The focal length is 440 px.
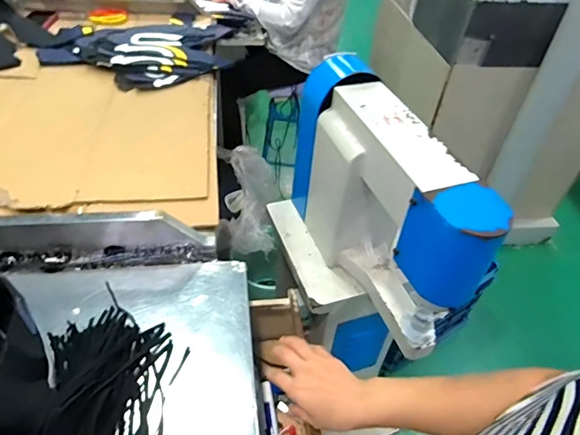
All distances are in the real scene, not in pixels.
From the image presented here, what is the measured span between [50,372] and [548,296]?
2.171 meters

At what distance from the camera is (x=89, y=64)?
1.074 metres

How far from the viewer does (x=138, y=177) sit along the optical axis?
0.818 meters

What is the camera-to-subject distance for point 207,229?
755 millimetres

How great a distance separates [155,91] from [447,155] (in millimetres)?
702

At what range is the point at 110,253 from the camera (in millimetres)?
701

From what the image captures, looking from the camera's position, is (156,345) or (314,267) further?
(314,267)

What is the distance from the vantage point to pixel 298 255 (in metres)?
0.889

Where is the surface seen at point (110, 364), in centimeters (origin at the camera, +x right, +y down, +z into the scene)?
(-22.7, 18.5, 55.8)

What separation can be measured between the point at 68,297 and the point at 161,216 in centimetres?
17.5

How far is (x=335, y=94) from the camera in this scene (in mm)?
755

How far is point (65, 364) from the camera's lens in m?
0.569

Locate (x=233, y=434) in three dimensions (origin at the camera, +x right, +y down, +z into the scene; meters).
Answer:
(-0.067, 0.260, 0.530)

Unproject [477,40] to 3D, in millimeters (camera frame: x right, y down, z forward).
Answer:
(550, -519, 1295)

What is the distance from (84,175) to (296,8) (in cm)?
96.5

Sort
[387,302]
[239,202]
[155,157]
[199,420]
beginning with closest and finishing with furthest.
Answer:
[199,420] < [387,302] < [155,157] < [239,202]

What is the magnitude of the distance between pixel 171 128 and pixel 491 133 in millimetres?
1100

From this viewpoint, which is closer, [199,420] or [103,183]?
[199,420]

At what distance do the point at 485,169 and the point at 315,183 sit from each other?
95.0 centimetres

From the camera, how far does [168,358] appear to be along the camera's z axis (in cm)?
58.9

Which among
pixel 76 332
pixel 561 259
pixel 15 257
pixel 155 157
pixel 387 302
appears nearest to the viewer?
pixel 76 332

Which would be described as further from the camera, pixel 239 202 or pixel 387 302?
pixel 239 202

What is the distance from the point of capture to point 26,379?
19.60 inches
